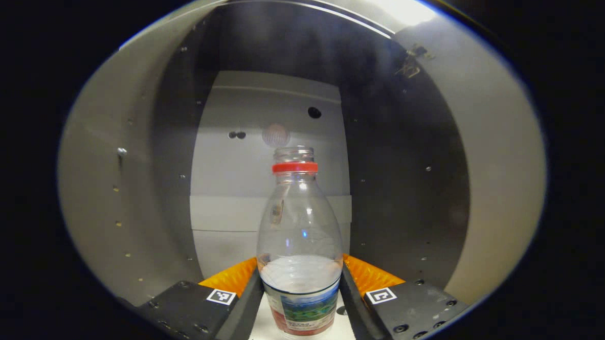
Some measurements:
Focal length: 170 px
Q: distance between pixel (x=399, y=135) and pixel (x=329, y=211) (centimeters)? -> Approximately 23.2 centimeters
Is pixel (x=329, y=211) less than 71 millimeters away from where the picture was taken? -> No
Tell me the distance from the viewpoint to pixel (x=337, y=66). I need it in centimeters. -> Approximately 32.9 centimeters
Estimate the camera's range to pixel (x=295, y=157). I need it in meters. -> Approximately 0.101 meters
